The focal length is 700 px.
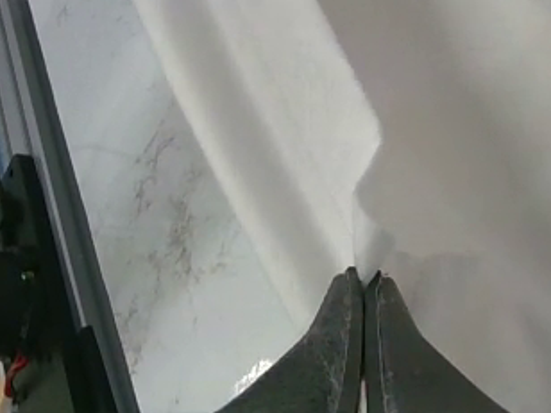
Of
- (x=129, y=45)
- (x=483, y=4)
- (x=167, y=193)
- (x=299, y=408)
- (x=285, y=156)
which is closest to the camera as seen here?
(x=299, y=408)

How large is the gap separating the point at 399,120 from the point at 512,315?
0.241ft

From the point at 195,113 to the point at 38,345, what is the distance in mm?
284

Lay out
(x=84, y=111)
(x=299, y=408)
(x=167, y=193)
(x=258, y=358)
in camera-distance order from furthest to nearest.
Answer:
(x=84, y=111) → (x=167, y=193) → (x=258, y=358) → (x=299, y=408)

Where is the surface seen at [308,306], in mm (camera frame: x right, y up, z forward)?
(8, -23, 163)

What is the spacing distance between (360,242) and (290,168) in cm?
2.9

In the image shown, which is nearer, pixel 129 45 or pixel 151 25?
pixel 151 25

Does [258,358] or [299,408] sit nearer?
[299,408]

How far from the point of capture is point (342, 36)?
0.790ft

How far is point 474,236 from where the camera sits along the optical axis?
19.8cm

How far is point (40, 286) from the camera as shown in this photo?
16.71 inches

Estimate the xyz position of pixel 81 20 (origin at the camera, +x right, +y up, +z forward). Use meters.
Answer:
(-0.118, 0.115, 0.450)

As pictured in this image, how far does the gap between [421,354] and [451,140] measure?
0.398 feet

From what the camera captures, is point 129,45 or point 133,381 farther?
point 129,45

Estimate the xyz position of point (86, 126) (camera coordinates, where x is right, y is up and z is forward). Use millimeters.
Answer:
(-109, 47, 429)

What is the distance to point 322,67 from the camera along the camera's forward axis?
171 mm

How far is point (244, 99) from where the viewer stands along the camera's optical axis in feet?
0.59

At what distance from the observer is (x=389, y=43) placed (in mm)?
225

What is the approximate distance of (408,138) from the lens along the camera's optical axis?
22.0cm

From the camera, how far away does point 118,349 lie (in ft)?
1.23

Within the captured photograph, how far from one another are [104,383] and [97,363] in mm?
13

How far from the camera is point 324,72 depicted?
17.0 cm

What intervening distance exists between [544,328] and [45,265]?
32.5 cm
